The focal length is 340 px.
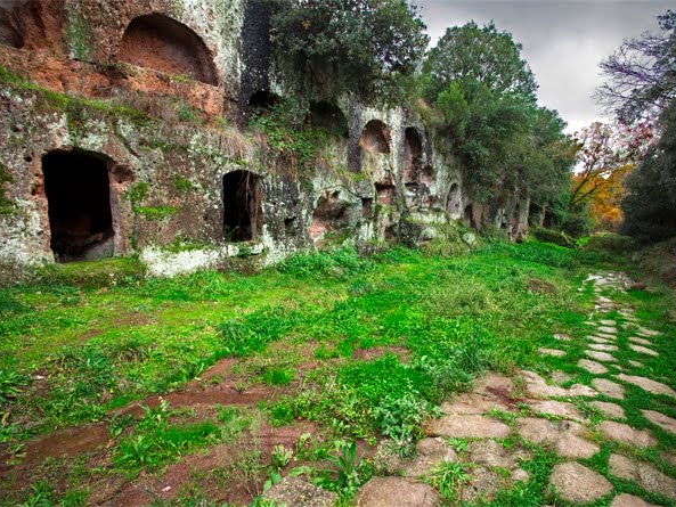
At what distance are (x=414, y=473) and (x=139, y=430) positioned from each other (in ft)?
8.30

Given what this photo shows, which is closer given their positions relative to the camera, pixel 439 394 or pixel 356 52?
pixel 439 394

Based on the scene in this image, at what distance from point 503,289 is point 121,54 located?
1200 centimetres

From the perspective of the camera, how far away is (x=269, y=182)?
33.1ft

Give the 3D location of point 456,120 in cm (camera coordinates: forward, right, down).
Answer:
(1792, 644, -720)

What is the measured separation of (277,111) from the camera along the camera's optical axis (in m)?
11.0

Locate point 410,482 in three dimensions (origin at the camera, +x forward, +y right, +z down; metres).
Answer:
(2.58, 0.57, 1.76)

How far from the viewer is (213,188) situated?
889 cm

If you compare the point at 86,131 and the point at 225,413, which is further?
the point at 86,131

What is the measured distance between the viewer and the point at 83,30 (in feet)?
26.6

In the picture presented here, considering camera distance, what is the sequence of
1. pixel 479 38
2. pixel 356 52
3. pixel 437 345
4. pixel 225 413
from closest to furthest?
pixel 225 413 → pixel 437 345 → pixel 356 52 → pixel 479 38

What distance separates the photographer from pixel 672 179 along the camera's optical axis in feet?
31.3

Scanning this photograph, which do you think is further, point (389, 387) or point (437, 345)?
point (437, 345)

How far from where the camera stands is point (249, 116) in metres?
10.9

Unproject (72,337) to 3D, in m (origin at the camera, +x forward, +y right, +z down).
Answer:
(4.94, -3.69, 1.18)

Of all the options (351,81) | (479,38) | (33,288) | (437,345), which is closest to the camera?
(437,345)

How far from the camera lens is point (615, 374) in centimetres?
438

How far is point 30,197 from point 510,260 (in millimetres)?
16394

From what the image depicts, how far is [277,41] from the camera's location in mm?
10441

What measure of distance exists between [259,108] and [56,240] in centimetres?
686

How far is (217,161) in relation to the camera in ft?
29.3

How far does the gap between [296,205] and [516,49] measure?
2368 centimetres

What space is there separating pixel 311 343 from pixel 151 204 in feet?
17.4
